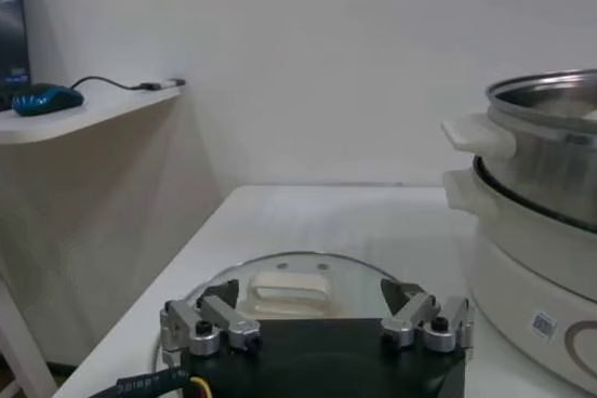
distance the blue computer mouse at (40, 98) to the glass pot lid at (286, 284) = 42cm
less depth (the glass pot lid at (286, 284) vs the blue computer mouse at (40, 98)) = The glass pot lid
